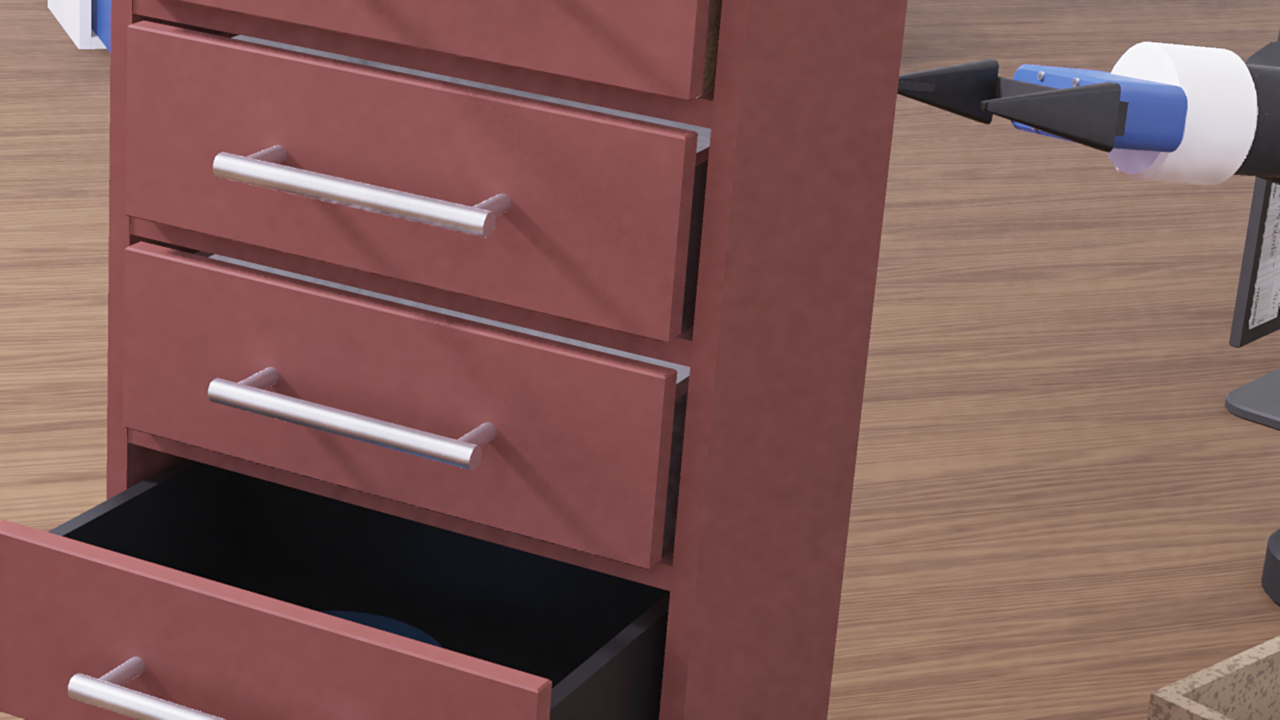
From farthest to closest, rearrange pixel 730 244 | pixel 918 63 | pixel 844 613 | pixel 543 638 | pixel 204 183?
1. pixel 918 63
2. pixel 844 613
3. pixel 543 638
4. pixel 204 183
5. pixel 730 244

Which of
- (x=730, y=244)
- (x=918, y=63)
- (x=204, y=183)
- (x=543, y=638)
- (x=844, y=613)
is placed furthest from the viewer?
(x=918, y=63)

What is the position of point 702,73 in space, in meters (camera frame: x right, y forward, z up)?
(0.025, 1.083, 0.115)

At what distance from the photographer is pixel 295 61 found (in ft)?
3.784

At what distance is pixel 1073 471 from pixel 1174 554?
0.140m

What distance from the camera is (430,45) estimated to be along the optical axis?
3.680 feet

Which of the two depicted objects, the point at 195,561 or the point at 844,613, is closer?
the point at 195,561

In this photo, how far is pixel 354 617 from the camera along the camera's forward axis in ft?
4.276

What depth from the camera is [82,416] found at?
1.838m

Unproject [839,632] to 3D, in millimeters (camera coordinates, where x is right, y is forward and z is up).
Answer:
(119, 1610, -162)

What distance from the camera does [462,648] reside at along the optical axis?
1.290 m

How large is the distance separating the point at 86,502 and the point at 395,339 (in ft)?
1.949

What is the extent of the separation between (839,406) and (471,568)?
19.4 centimetres

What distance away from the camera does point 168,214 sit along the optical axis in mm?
1206

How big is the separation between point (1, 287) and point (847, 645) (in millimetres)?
807

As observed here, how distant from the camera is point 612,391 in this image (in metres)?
1.130

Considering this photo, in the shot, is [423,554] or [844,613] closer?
[423,554]

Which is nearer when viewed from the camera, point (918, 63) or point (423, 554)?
point (423, 554)

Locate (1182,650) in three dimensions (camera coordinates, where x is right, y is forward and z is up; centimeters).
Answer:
(32.6, 162.2, -17.4)

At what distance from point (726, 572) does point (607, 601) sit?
106mm

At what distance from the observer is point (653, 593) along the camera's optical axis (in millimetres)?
1260

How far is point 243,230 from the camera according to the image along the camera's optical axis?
1.190 meters
